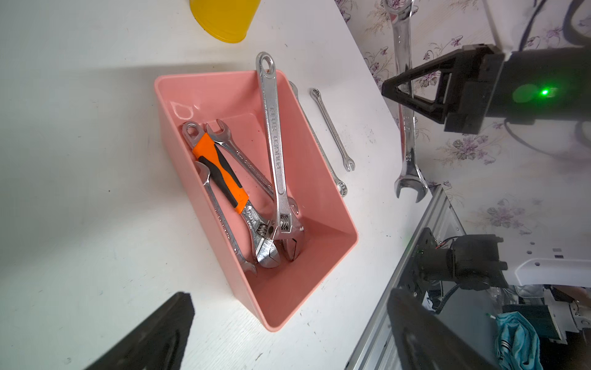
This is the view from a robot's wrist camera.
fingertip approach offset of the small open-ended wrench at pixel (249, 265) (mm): 122
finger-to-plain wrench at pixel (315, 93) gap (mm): 403
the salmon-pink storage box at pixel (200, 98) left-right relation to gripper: left
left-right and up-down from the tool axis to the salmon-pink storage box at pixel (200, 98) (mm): 105 left, 62 up
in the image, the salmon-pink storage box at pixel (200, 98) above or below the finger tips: above
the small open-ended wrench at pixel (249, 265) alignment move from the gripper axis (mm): 53 left, 111 down
